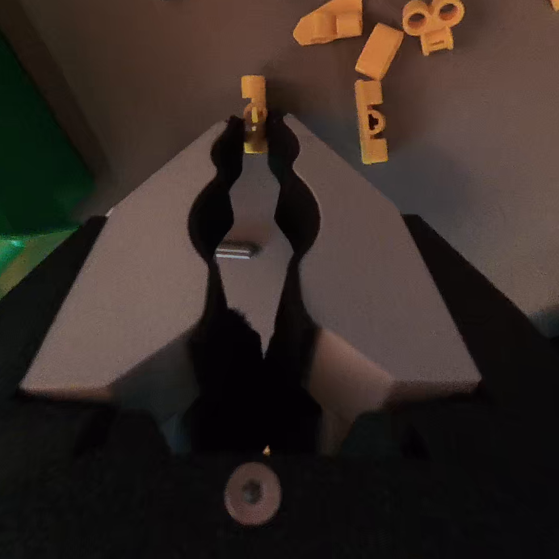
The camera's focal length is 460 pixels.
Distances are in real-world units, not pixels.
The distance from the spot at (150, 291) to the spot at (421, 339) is 1.8 inches.
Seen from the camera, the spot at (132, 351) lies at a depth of 2.8 inches.
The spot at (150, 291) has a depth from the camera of 3.2 inches.
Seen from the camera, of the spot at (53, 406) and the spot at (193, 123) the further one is the spot at (193, 123).
